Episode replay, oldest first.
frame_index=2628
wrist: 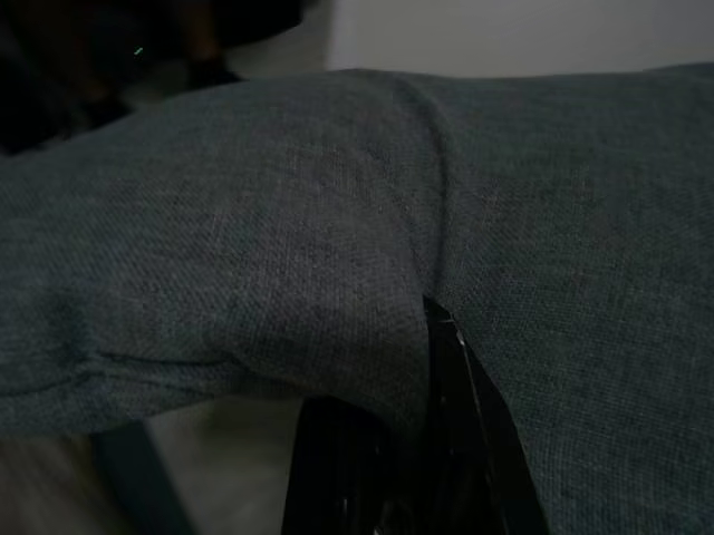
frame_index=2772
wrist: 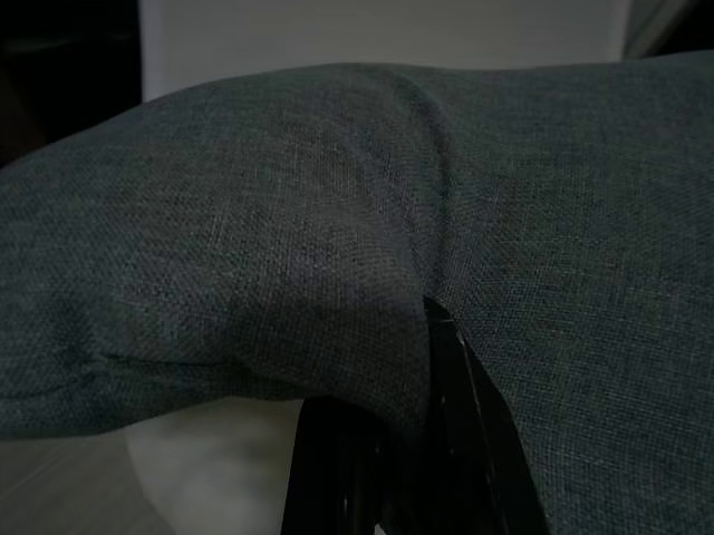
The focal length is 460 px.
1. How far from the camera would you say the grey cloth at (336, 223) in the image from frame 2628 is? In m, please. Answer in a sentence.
The camera is 0.08 m from the grey cloth at (336, 223) in the image from frame 2628.
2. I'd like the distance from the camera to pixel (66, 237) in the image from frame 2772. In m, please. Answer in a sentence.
That's 0.07 m.
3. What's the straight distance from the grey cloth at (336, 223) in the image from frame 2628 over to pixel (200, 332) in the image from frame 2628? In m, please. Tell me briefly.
About 0.03 m.
